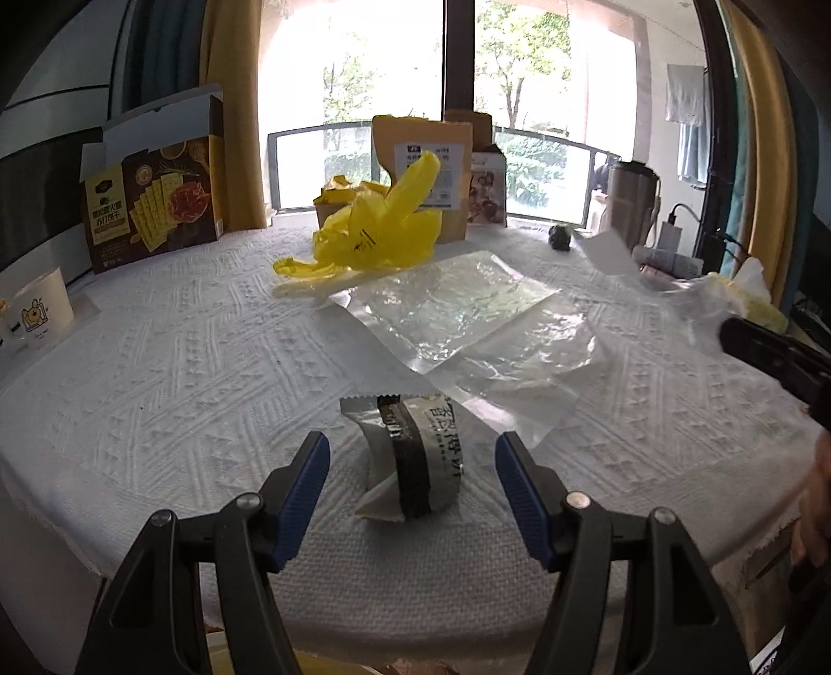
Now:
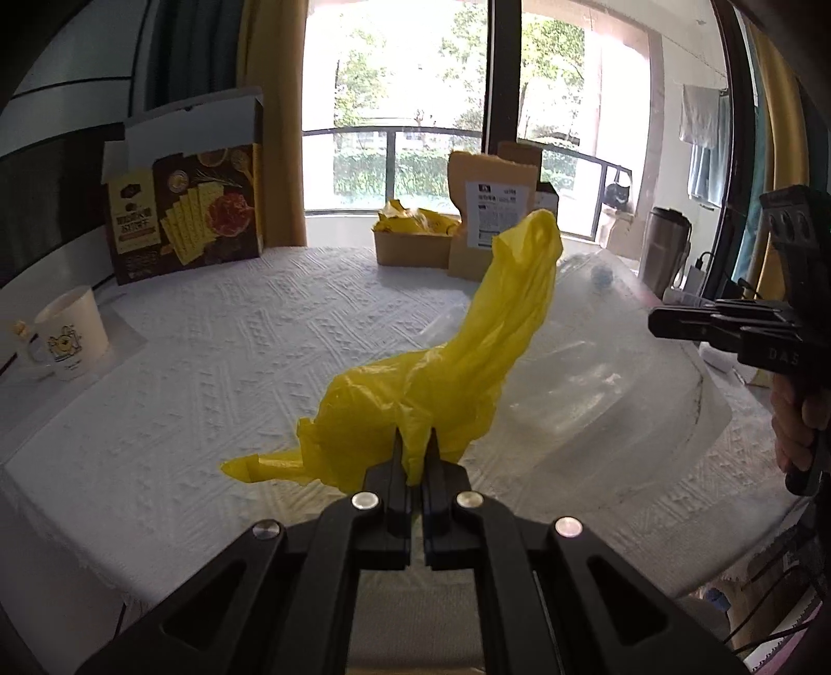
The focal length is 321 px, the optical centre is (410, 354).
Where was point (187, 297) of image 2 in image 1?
[145, 276]
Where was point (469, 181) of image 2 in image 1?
[398, 144]
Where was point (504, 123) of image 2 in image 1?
[460, 97]
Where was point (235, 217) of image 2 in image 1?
[193, 204]
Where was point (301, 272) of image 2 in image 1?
[246, 248]
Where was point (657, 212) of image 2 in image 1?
[619, 165]
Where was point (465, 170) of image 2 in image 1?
[392, 132]
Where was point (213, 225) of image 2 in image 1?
[175, 212]
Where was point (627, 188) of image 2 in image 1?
hidden
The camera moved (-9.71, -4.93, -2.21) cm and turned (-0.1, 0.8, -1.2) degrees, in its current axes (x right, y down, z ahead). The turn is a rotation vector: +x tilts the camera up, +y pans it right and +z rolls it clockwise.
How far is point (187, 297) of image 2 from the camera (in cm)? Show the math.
Match in image 1: (145, 276)
Lens distortion: too large to triangulate
Depth by eye: about 38.5 cm
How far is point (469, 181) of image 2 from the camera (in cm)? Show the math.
Match in image 1: (398, 144)
Lens distortion: too large to triangulate
Depth by eye: about 38.6 cm
